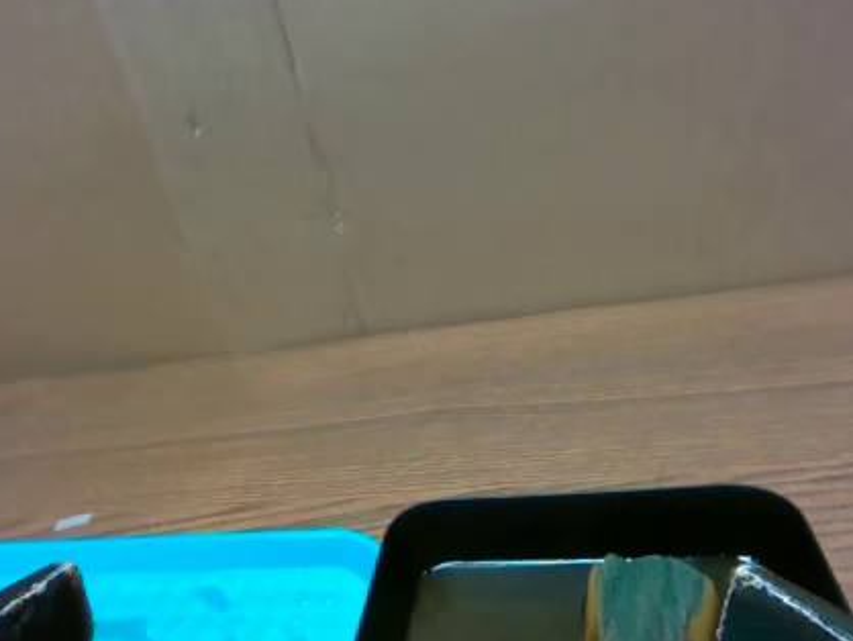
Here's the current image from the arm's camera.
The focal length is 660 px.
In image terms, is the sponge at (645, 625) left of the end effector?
No.
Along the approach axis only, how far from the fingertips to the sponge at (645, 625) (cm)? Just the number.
12
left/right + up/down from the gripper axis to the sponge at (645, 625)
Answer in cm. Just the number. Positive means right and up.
10, -14
